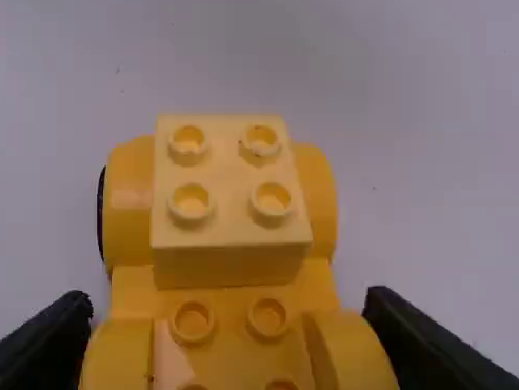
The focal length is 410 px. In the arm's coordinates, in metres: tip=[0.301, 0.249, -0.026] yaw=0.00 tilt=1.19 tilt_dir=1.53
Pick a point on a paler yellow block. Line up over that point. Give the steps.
Paler yellow block: pixel (232, 187)
Going straight down, the gripper lands at: (229, 312)
Error right in the picture ≈ -0.002 m
Error up in the picture ≈ 0.017 m
Picture right, in the arm's axes = (cos(yaw), sin(yaw)) = (cos(0.00), sin(0.00)) = (1.000, 0.000)
Picture up, in the arm's axes = (-sin(yaw), cos(yaw)) = (0.000, 1.000)
Move = error right × picture right + error up × picture up = -0.002 × (1.000, 0.000) + 0.017 × (0.000, 1.000) = (-0.002, 0.017) m
Target = tip + move = (0.301, 0.249) + (-0.002, 0.017) = (0.299, 0.266) m
Distance to move = √((-0.002)² + 0.017²) = 0.017 m
Lined up already (within 0.02 m)? 0.017 < 0.02, so yes
